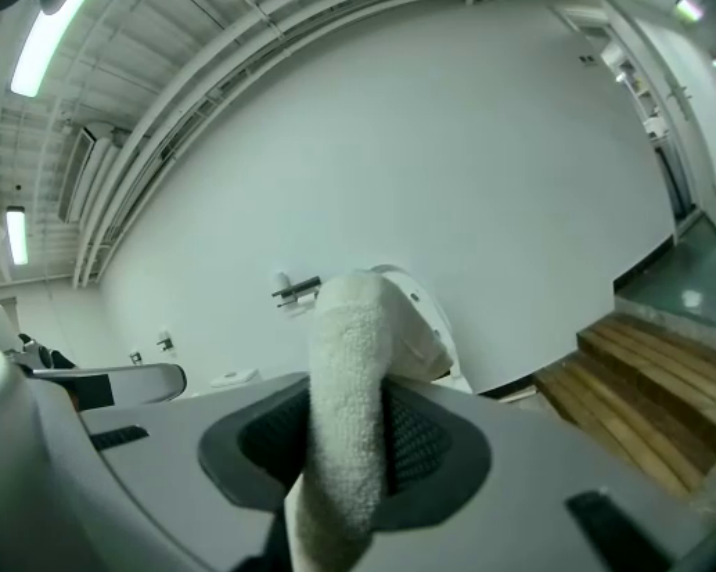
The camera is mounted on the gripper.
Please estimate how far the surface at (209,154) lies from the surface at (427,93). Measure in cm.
About 161.0 centimeters
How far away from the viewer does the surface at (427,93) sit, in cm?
About 89.5 centimeters
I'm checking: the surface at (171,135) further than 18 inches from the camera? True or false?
True
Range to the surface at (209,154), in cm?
About 124.5 centimeters
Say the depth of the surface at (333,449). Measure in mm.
About 78 millimeters
